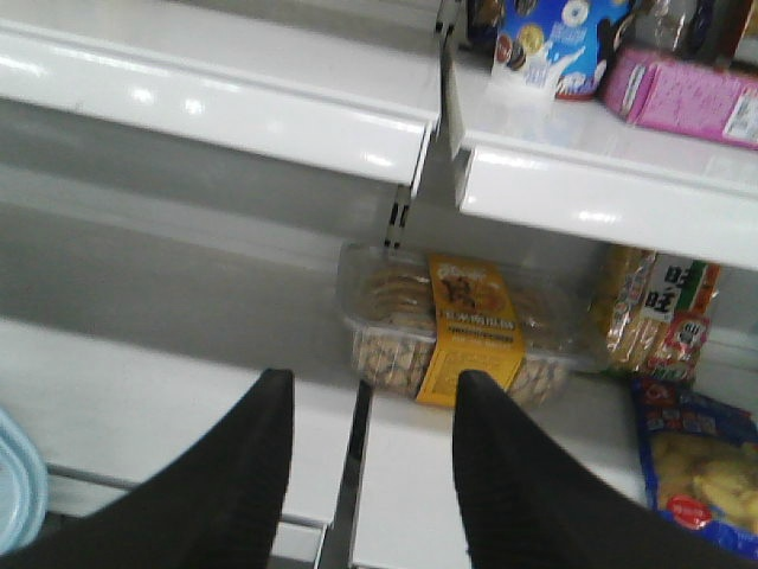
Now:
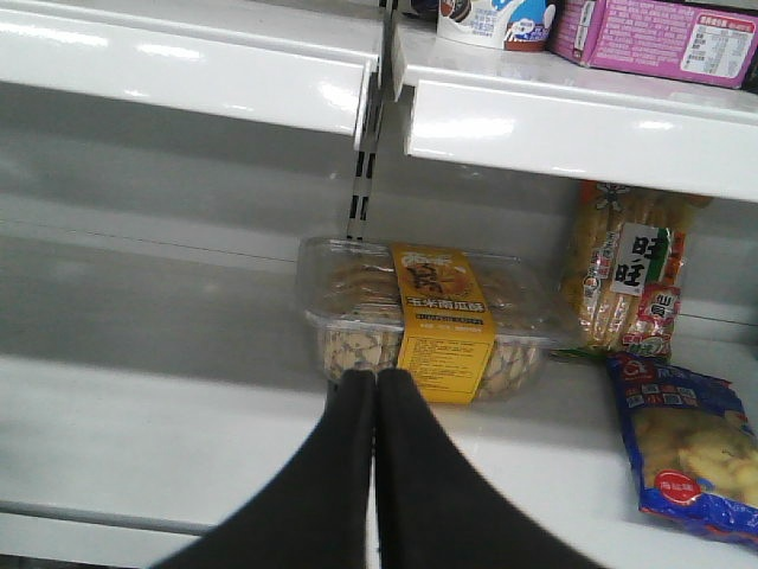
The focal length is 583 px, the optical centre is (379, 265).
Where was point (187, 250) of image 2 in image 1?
[234, 243]
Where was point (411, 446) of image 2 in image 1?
on the gripper
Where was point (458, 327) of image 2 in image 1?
[489, 343]
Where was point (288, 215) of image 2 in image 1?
[331, 217]
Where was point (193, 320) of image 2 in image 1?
[238, 313]
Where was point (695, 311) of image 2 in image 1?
[724, 339]
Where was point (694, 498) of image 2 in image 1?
[704, 523]
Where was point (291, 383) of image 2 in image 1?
[327, 381]
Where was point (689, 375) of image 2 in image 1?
[711, 403]
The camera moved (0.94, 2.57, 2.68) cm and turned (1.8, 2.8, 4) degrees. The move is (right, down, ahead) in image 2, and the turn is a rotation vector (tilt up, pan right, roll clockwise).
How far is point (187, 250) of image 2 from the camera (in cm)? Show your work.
Same point in image 1: (234, 243)
Lens distortion: small
Without the rotation = (234, 243) rotated by (-1.8, -2.8, -4) degrees = (203, 272)
Shift in y = 272 - 250 = 22 px
Pixels from centre = 272 - 265 = 7 px
Depth = (focal length · move down - pixels from centre · move ahead) / shift = (583 · 2.57 - 7 · 2.68) / 22 = (1498.31 - 18.76) / 22 = 1479.55 / 22 = 67.3 cm
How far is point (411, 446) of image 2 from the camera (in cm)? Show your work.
Same point in image 1: it moves with the camera, so can't triangulate
Depth ≈ 8.6 cm
